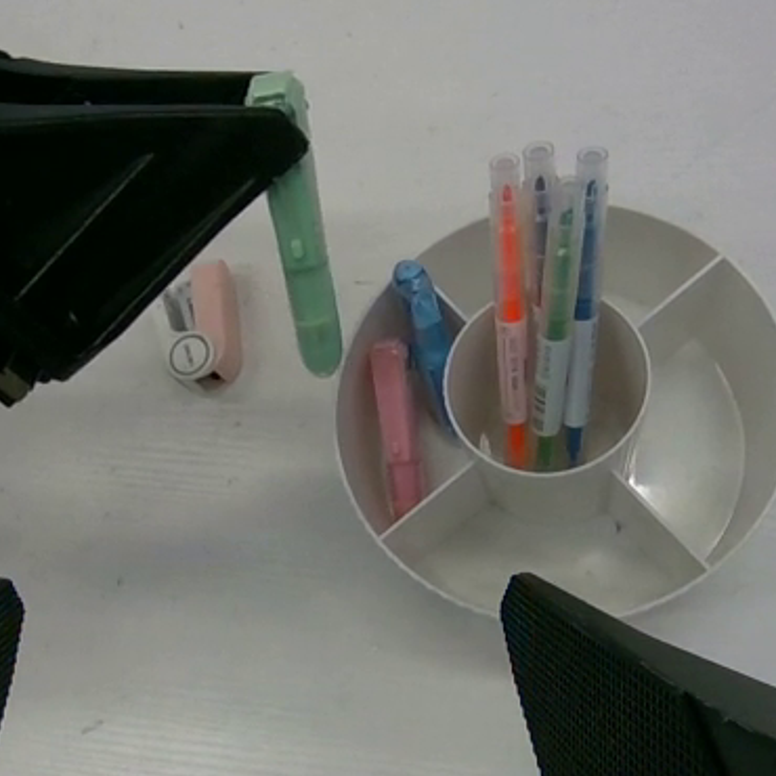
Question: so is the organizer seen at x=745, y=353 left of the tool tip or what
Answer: No.

